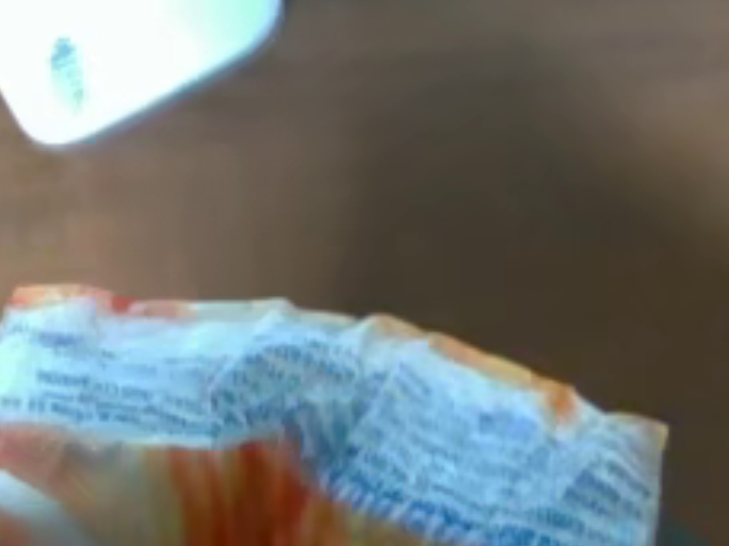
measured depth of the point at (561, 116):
12.7 in.
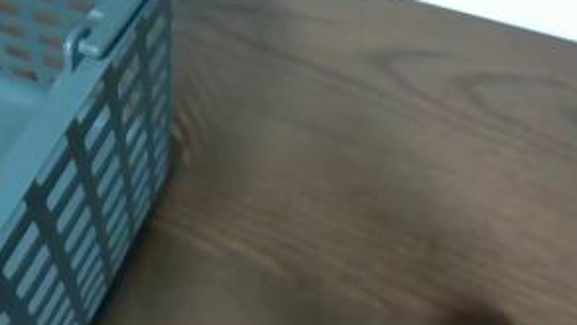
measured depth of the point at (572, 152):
23.2 in.
